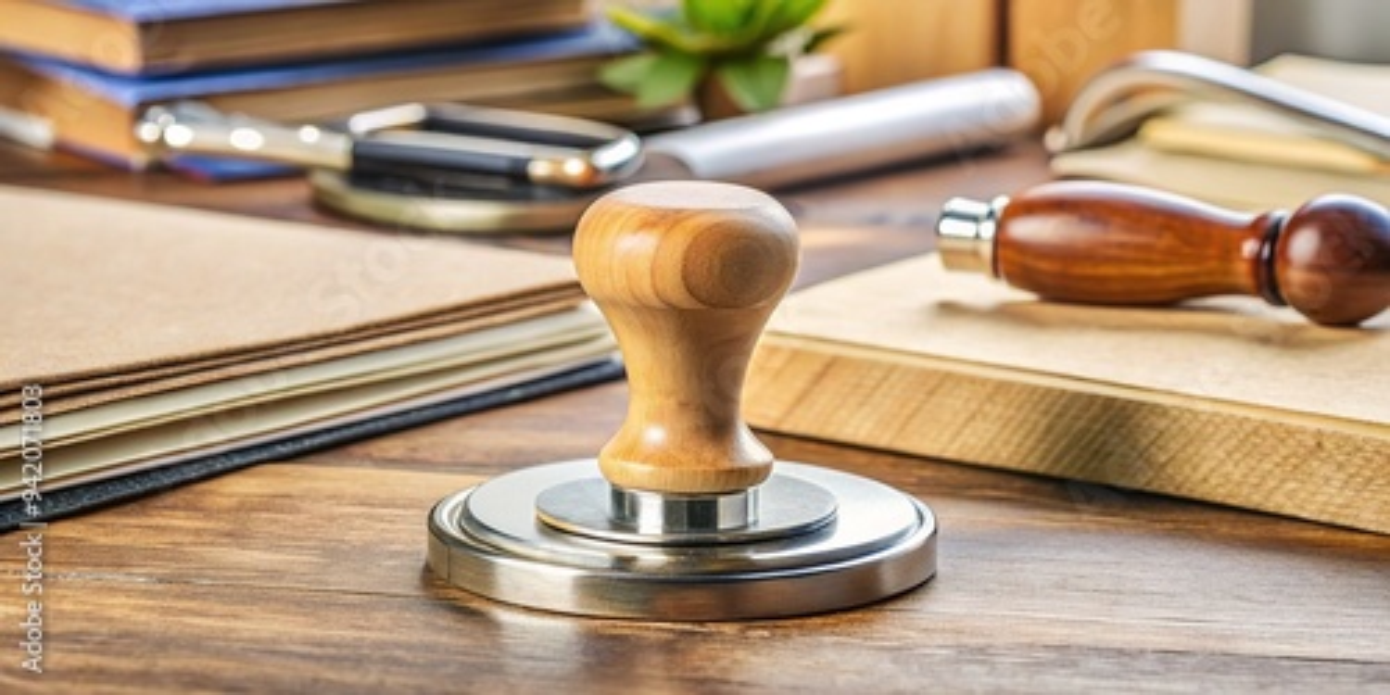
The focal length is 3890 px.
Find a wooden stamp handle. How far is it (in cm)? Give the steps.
Location: (685, 326)
Edges: (685, 493), (688, 182)
Apparent size = √((688 - 685)² + (493 - 182)²) = 311 px
Real size ≈ 5.5 cm
Distance = focal length × real size / apparent size = 3890 × 5.5 / 311 = 68.8 cm
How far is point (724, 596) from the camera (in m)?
0.68
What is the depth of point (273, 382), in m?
0.80
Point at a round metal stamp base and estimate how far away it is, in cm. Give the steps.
Location: (685, 565)
Edges: (429, 549), (935, 549)
Apparent size = 935 - 429 = 506 px
Real size ≈ 9.0 cm
Distance = focal length × real size / apparent size = 3890 × 9.0 / 506 = 69.2 cm
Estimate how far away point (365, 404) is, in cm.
81.7
